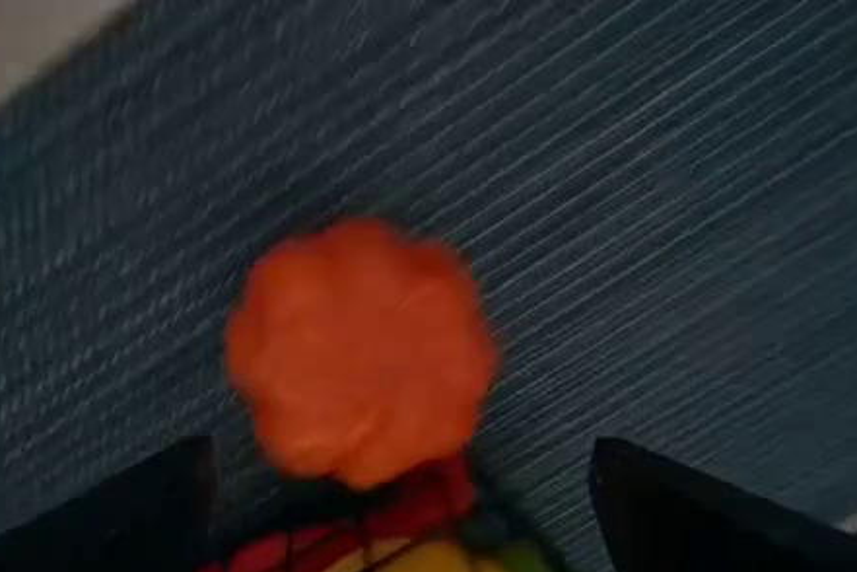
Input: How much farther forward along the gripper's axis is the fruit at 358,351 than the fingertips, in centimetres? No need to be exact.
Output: 6 cm ahead.
